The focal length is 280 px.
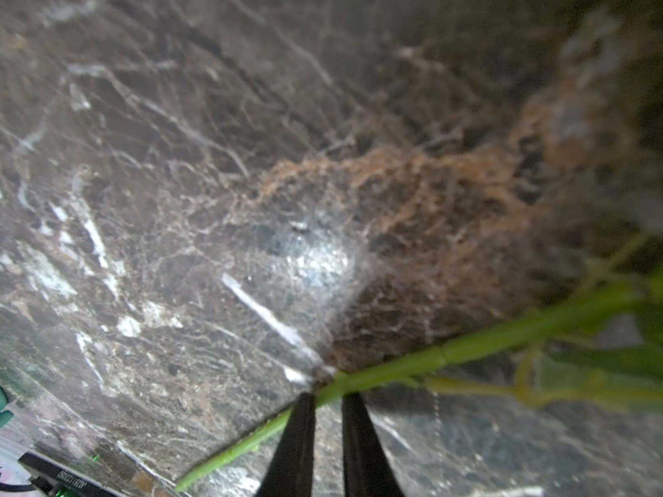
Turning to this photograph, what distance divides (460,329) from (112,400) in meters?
0.207

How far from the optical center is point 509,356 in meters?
0.069

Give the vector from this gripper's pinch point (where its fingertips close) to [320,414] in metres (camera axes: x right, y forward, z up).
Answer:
(-0.003, 0.011, -0.008)

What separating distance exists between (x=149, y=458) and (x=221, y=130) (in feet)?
0.805

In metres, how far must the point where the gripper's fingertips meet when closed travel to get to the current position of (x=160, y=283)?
0.072

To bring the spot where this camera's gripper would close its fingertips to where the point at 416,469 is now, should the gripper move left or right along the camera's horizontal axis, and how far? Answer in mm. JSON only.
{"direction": "right", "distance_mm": 33}

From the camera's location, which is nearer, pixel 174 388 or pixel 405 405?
pixel 405 405

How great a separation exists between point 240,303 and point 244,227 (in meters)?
0.027

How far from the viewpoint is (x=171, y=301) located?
0.333 feet

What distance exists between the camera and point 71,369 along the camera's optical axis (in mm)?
165

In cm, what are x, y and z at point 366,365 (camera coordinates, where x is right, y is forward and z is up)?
(1.1, 8.6, -3.4)

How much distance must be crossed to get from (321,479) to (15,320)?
190 millimetres

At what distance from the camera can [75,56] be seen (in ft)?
0.217

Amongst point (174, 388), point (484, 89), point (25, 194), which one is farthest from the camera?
point (174, 388)

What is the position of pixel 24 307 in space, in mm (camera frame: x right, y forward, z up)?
(-163, 144, -29)

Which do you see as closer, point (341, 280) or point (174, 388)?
point (341, 280)

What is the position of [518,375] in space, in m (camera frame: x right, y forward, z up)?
(0.047, 0.071, -0.030)

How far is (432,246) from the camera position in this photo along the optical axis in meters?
0.062

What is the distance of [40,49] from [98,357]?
137 millimetres

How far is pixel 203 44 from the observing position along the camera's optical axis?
0.056 m

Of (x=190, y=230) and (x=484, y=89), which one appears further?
(x=190, y=230)

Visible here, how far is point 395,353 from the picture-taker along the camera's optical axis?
0.080 metres

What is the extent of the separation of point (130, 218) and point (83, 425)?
0.755 ft

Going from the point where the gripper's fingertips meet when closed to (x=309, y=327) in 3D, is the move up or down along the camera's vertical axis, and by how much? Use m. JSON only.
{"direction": "up", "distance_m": 0.028}

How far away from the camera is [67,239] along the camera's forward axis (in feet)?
0.338

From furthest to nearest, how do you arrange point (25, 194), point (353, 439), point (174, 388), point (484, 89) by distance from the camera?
point (174, 388), point (25, 194), point (353, 439), point (484, 89)

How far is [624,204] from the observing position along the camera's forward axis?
0.049 m
